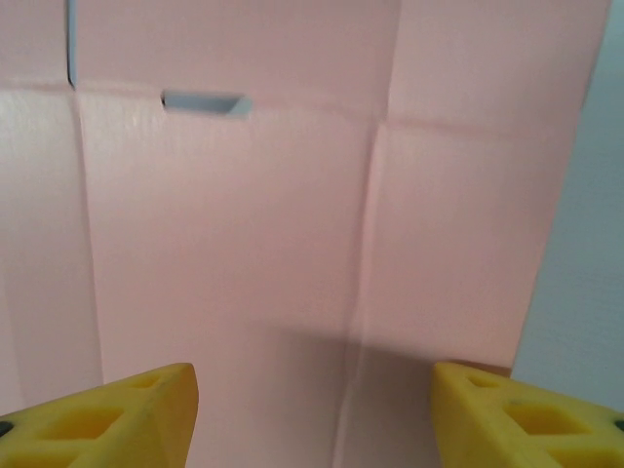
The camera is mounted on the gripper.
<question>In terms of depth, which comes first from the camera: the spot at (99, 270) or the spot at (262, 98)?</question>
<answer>the spot at (262, 98)</answer>
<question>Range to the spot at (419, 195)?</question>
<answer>roughly 8.7 centimetres</answer>
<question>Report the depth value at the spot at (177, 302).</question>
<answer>roughly 12.0 centimetres</answer>
